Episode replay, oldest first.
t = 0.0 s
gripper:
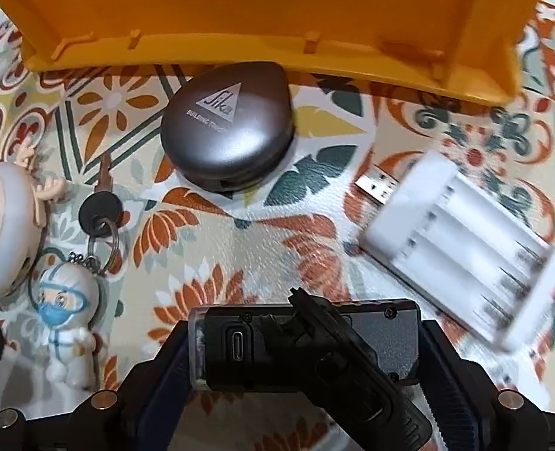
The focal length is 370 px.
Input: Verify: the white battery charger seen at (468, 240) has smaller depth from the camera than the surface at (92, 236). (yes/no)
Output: yes
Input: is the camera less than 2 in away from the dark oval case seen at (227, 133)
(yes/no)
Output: no
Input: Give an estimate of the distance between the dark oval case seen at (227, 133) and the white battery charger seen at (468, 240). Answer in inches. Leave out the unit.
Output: 4
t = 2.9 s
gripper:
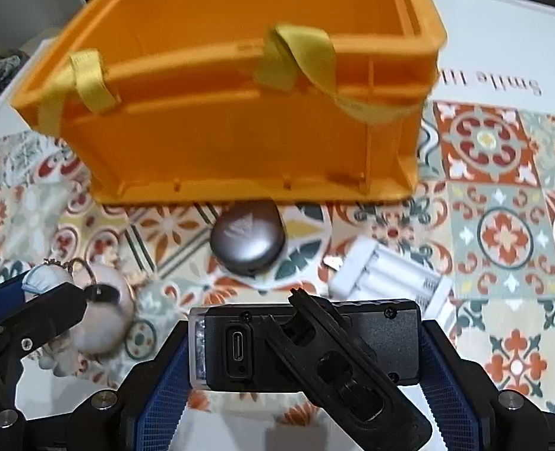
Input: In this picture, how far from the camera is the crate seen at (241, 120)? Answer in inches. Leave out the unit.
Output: 9
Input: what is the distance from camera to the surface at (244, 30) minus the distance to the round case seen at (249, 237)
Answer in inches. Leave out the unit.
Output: 3
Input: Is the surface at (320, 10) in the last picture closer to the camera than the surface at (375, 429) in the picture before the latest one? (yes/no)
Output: no
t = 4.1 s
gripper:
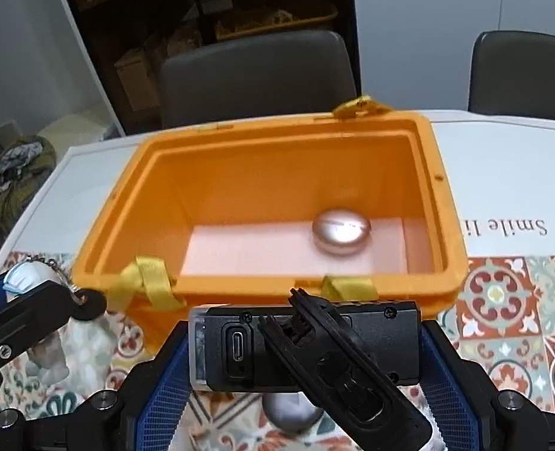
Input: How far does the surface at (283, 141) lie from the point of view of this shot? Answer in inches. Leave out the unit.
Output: 14
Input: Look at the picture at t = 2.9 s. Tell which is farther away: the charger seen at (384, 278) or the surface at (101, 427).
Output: charger seen at (384, 278)
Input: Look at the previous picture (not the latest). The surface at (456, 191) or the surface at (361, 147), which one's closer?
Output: surface at (361, 147)
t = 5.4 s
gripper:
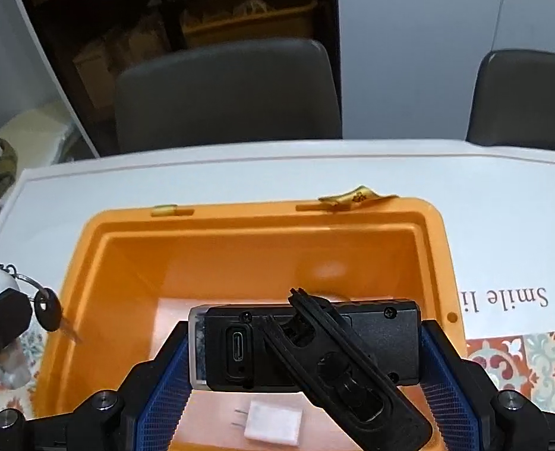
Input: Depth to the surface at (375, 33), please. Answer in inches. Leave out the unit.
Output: 29
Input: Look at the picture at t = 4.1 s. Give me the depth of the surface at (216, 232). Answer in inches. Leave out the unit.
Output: 18
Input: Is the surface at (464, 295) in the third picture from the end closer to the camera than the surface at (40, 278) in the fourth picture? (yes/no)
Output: yes
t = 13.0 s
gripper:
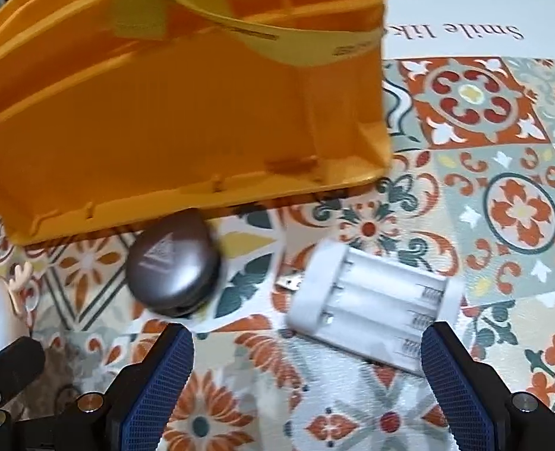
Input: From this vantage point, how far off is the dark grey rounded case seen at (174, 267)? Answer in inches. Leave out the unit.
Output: 7
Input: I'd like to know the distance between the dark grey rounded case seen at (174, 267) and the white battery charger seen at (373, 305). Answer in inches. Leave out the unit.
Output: 4
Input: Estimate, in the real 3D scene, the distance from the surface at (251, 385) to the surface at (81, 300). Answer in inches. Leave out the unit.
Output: 5
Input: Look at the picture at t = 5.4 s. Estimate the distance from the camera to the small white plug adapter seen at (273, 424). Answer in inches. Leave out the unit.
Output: 11
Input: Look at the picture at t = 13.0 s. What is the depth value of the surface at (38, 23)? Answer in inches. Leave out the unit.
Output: 4
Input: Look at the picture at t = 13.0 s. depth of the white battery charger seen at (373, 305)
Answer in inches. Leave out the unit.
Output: 7
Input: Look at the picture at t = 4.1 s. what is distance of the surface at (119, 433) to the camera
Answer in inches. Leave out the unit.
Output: 3
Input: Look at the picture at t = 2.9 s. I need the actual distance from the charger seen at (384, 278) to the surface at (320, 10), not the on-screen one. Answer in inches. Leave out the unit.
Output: 10
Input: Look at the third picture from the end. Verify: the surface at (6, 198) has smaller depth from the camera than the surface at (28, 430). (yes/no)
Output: no
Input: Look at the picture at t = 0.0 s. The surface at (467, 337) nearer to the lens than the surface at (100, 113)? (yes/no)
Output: yes
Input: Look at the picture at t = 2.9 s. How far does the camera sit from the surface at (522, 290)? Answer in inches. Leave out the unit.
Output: 9
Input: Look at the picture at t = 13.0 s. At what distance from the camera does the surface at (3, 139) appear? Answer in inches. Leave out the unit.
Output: 6
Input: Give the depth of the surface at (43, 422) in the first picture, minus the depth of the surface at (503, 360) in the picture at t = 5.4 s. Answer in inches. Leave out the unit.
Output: -9
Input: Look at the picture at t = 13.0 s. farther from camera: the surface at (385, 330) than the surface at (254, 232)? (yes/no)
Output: no
